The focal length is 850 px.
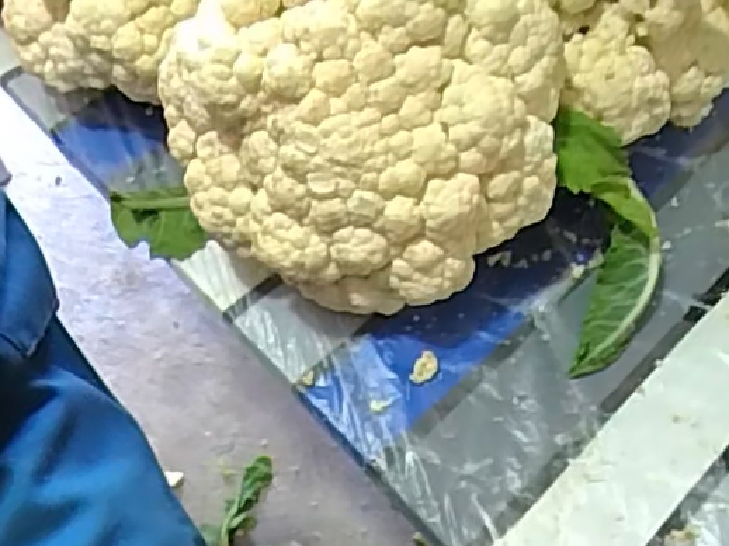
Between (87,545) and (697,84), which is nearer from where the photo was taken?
(87,545)

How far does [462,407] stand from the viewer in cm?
41.8

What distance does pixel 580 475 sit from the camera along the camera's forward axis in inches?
15.76

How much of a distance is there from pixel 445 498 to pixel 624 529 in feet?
0.269

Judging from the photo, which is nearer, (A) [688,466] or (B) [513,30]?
(B) [513,30]

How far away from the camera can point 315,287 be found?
0.403m

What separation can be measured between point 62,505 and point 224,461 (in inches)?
20.48

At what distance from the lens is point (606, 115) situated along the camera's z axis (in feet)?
1.355

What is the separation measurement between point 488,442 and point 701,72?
0.735 feet

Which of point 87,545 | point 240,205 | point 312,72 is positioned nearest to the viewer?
point 87,545

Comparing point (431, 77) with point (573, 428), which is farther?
point (573, 428)

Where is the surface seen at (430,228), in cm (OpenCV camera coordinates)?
(2.9, -2.0, 37.0)

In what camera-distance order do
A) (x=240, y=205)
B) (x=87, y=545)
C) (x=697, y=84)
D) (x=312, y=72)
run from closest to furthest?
(x=87, y=545), (x=312, y=72), (x=240, y=205), (x=697, y=84)

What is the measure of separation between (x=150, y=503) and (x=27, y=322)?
0.089 metres

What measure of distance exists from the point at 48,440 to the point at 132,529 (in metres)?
0.047

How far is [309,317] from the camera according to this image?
17.44 inches

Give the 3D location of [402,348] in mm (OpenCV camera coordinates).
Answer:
(19, 39, 432)

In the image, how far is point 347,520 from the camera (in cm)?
79.9

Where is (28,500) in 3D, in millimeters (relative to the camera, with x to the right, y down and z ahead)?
(-121, 82, 311)

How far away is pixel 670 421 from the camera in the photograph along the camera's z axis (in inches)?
16.27

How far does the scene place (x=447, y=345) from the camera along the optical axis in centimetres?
43.4

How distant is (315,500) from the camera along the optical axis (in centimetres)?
80.8

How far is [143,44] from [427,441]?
243 millimetres
